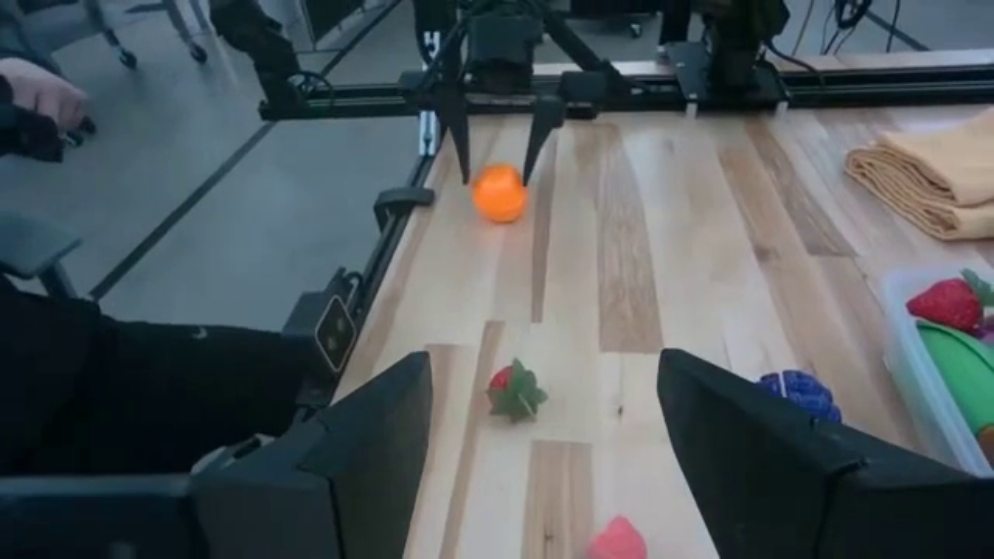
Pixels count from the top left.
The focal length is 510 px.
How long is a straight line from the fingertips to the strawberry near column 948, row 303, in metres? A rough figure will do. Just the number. 0.33
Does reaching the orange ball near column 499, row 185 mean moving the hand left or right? left
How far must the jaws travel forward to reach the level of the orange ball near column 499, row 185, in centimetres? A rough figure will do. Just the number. 38
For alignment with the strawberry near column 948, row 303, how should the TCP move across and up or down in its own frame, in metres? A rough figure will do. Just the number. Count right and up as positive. (0.27, -0.06)
